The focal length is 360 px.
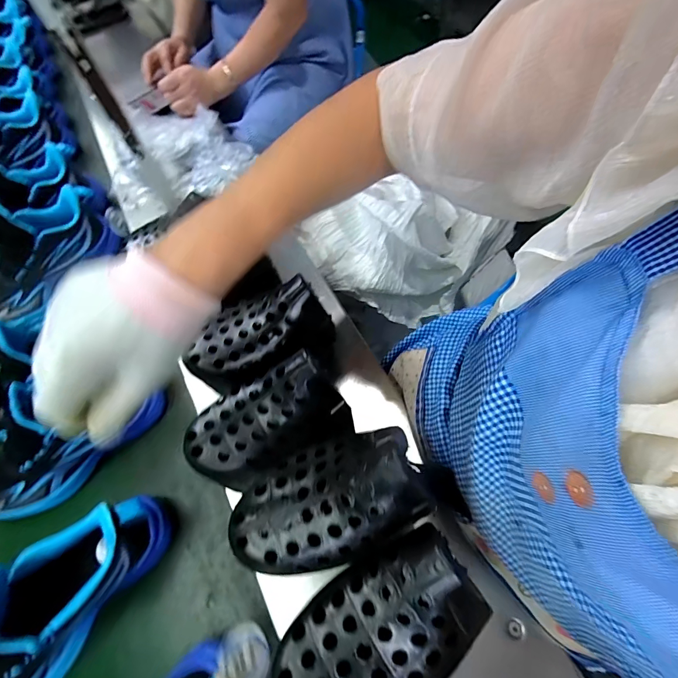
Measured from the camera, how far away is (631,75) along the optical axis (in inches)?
5.41

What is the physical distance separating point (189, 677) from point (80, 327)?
33.3cm

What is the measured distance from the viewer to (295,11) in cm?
72.1

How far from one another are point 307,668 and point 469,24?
285.1 cm

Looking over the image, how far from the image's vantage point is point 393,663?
0.220 meters

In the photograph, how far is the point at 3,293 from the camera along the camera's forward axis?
0.537 metres

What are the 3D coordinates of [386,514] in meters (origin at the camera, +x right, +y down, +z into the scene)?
(0.031, 0.113, 0.232)

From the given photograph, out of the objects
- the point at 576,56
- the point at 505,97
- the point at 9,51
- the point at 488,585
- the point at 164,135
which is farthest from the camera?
the point at 9,51

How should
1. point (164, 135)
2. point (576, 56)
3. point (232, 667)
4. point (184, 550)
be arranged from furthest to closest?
point (164, 135) → point (184, 550) → point (232, 667) → point (576, 56)

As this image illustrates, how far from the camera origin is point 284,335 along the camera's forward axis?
359mm

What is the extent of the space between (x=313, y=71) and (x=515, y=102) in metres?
0.822

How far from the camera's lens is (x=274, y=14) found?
2.278ft

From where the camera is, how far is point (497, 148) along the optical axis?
222 mm

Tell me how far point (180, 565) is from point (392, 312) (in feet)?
1.752

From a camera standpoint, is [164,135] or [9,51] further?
[9,51]

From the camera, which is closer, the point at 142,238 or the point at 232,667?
the point at 232,667

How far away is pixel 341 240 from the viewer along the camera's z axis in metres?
0.694

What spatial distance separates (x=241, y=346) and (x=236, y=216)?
16.3cm

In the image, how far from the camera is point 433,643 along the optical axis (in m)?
0.222

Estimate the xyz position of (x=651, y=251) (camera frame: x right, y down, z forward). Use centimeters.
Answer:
(13.8, -3.8, 15.9)

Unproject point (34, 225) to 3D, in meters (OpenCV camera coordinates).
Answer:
(-0.430, -0.160, 0.509)

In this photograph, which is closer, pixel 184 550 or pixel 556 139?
pixel 556 139

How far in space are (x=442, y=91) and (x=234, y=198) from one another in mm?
141
